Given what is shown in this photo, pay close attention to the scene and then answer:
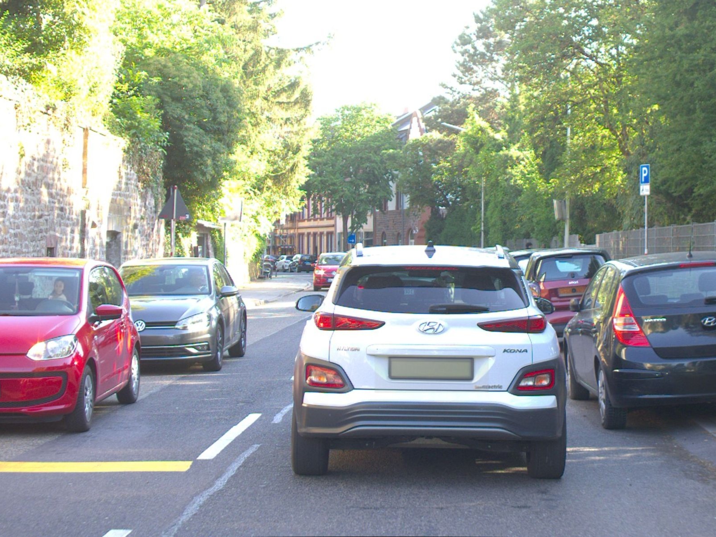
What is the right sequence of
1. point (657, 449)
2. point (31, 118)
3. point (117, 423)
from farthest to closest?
point (31, 118) → point (117, 423) → point (657, 449)

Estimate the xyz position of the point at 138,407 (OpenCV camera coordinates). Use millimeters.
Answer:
(-2121, 1326, 14813)

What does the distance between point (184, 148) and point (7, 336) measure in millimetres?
27087

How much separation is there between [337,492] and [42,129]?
15.9m

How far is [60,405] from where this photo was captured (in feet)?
40.8

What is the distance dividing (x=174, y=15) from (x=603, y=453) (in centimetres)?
3277

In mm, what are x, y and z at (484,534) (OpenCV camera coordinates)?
(674, 1406, 8175)

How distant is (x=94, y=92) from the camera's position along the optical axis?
30092mm

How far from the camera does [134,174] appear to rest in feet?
107

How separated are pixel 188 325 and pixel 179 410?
14.6 feet

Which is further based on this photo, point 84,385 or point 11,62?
point 11,62

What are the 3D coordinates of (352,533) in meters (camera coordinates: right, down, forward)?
(-0.03, 1.41, 8.19)

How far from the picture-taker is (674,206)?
113 ft

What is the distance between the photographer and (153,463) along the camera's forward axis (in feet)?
35.5

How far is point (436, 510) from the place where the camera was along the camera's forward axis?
8926mm

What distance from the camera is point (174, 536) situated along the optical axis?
8.12 m

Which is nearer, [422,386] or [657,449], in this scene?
[422,386]

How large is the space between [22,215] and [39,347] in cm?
1167

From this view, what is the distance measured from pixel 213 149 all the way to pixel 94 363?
86.4ft

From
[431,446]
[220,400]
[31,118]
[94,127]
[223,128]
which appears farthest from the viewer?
[223,128]

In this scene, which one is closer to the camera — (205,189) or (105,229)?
(105,229)

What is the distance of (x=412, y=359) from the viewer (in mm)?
9356

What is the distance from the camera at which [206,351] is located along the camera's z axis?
18878mm
